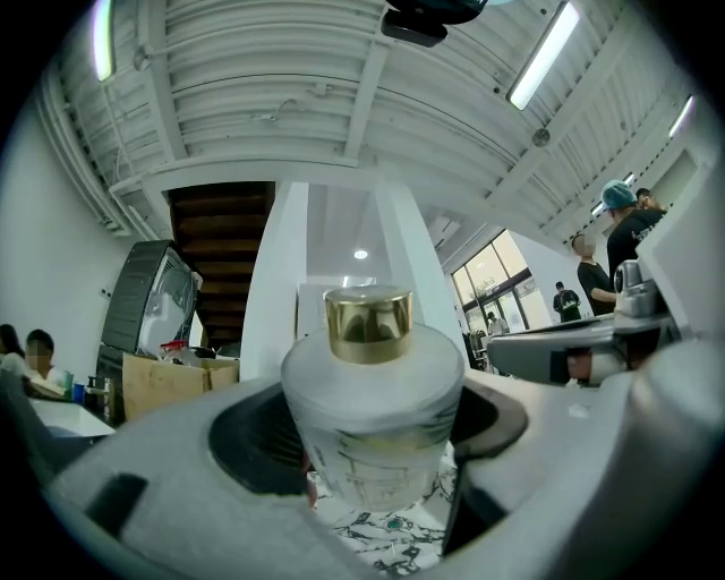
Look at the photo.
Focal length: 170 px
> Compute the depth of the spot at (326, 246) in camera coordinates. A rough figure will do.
The camera is 601 centimeters from the spot at (326, 246).
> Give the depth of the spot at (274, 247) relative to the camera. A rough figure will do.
Roughly 99 centimeters from the viewpoint.
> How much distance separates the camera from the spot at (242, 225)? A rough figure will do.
About 154 centimeters from the camera.
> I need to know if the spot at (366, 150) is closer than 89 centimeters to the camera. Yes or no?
No.
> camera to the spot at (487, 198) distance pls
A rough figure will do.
The spot at (487, 198) sits about 184 centimeters away.
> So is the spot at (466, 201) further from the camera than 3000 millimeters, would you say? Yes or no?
No.
